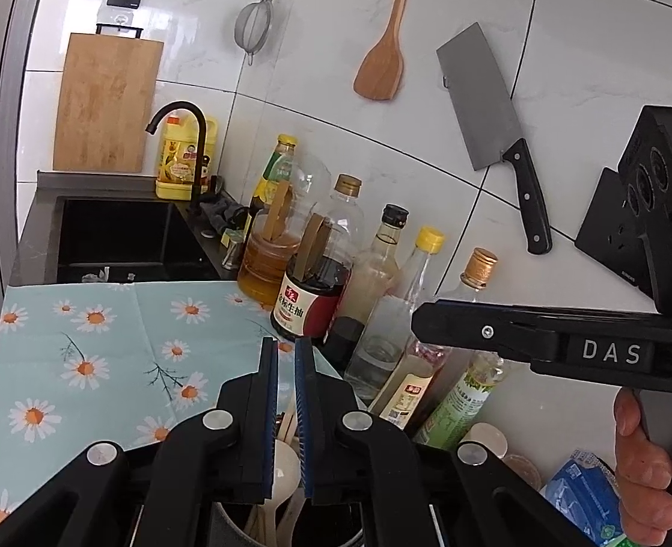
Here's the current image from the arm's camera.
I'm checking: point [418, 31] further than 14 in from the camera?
yes
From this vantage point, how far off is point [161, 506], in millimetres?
50
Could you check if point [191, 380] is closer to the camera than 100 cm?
yes
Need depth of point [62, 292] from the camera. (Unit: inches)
17.9
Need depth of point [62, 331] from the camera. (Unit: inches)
15.6
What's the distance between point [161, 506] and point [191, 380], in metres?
0.413
